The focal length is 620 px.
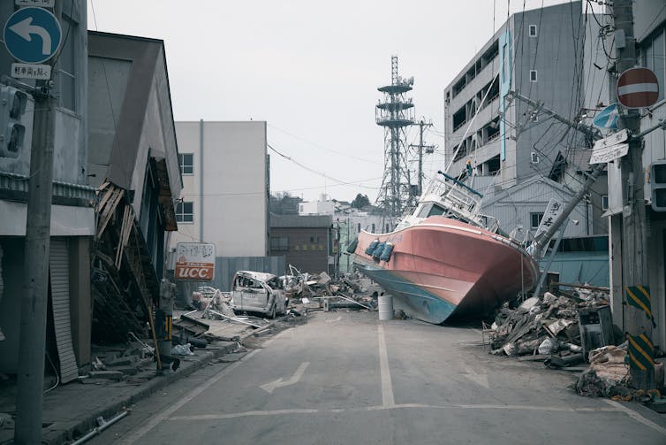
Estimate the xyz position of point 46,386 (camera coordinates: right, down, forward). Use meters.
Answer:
(-4.71, 2.68, 10.23)

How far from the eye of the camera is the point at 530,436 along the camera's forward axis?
7.41 m

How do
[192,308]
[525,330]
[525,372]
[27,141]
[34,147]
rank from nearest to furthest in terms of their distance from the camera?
[34,147]
[27,141]
[525,372]
[525,330]
[192,308]

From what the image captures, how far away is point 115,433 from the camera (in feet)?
26.3

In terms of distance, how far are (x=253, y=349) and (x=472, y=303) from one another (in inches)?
368

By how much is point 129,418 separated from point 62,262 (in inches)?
144

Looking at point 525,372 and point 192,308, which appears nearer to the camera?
point 525,372

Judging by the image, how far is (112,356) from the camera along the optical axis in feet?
41.7

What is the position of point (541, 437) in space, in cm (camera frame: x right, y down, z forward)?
(248, 255, 739)

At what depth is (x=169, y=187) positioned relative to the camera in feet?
64.1

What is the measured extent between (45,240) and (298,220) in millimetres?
59674

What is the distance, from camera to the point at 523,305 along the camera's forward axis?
59.8 ft

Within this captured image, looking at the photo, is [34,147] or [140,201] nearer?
[34,147]

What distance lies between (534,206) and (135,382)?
30.4 m

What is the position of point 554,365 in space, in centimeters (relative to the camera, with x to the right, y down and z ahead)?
(466, 302, 1312)

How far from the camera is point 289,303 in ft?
117

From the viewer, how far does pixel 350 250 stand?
3516 centimetres

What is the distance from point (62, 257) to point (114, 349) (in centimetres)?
365

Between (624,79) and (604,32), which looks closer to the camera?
(624,79)

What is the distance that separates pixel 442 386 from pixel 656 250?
7333mm

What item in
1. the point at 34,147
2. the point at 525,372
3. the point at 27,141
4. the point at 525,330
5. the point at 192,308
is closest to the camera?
the point at 34,147

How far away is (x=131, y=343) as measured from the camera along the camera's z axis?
14789mm

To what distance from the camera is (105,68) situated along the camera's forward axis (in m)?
15.6
